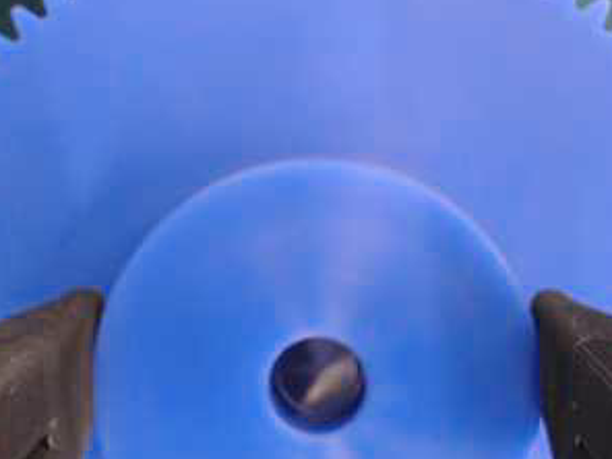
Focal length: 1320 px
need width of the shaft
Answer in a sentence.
The span of the shaft from edge to edge is 0.4 inches.
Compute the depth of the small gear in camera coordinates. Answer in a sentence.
In camera coordinates, the small gear has a depth of 6.4 inches.
